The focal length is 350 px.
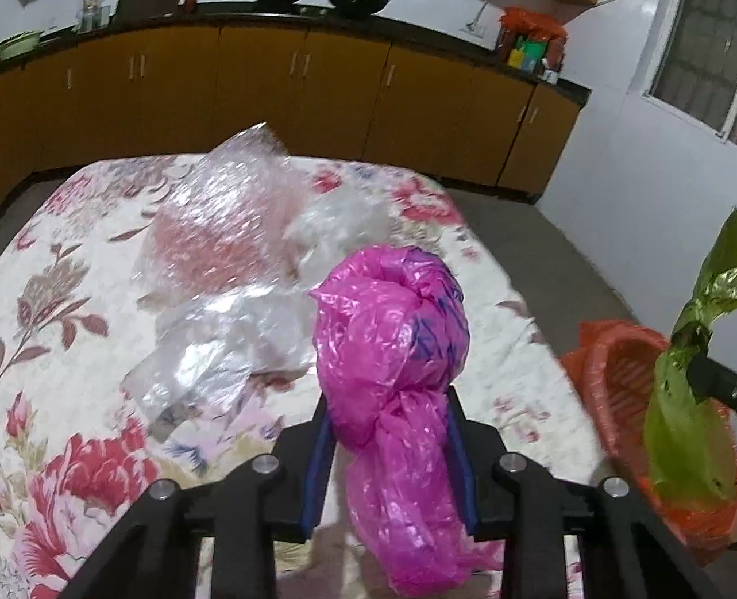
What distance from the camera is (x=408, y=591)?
8.2 cm

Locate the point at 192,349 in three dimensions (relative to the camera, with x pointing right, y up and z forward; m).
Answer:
(-0.103, -0.028, 0.187)

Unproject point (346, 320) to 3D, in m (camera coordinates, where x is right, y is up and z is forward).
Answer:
(-0.007, -0.007, 0.111)

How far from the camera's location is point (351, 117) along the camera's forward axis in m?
1.509

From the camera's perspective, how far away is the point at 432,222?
0.405 meters

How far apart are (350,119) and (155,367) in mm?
1613

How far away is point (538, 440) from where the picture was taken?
8.07 inches

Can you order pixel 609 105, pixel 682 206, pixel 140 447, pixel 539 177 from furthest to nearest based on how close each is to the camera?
pixel 539 177 > pixel 609 105 > pixel 682 206 > pixel 140 447

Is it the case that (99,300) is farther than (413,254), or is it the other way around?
(99,300)

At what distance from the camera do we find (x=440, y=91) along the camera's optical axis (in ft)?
4.839

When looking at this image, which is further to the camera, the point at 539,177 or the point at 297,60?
the point at 539,177

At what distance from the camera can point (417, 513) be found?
7.9 centimetres

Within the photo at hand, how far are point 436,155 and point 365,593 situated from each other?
6.127 ft

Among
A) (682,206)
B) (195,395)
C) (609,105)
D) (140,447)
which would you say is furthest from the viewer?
(609,105)

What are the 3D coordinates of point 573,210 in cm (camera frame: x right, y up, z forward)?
(117.8, 53.1, 175.3)

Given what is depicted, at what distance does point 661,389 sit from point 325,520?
0.579ft

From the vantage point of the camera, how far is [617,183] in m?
1.422

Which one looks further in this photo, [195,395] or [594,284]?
[594,284]

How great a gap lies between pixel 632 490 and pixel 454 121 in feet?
6.061

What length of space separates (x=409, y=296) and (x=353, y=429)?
4.5cm

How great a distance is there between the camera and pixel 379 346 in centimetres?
10.2

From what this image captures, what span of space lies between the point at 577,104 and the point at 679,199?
864mm

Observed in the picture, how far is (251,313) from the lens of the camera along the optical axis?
207 millimetres
